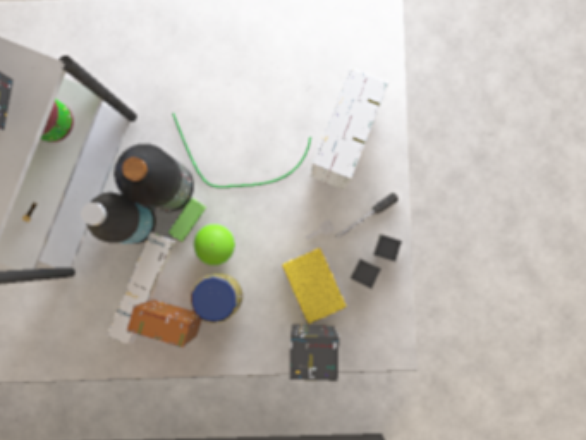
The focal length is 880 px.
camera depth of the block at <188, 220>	1.47 m
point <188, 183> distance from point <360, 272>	0.32 m
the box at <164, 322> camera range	1.29 m
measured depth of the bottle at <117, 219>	1.26 m
